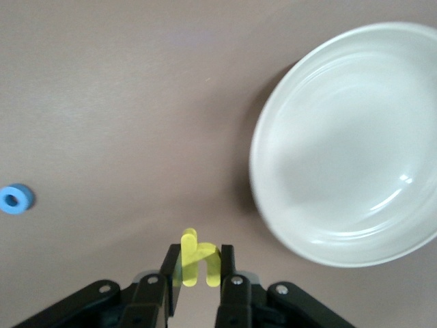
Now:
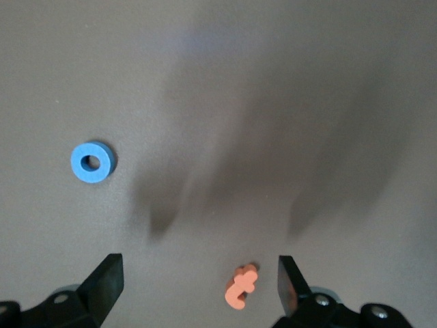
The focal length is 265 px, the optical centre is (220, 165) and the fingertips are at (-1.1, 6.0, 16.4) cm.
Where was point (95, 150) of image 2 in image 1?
[14, 191]
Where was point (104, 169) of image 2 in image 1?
[23, 204]
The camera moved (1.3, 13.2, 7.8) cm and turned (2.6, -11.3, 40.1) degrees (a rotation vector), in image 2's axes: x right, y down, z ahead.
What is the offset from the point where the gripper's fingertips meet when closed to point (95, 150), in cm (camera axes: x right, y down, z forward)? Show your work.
Same point in image 1: (14, 191)
Lens distortion: small
Corrected for the turn = (14, 191) rotated by (-2.6, 11.3, -40.1) degrees = (142, 298)
Shift in y = 298 - 150 = 148 px
Pixels from centre = 298 - 165 = 133 px
Depth = (focal length × move down - pixels from centre × move ahead) / shift = (265 × 13.2 - 133 × 7.8) / 148 = (3498 - 1037.4) / 148 = 2460.6 / 148 = 16.6 cm
Right of the camera = (x - centre x) × depth / focal length = (95 - 220) × 16.6 / 265 = -7.8 cm
Down from the camera = (y - centre y) × depth / focal length = (150 - 165) × 16.6 / 265 = -0.9 cm
Offset = (right, down, depth) - fingertips = (-7.8, -0.9, 16.6) - (-1.1, 6.0, 16.4) = (-6.7, -6.9, 0.2) cm
Between the fingers? no
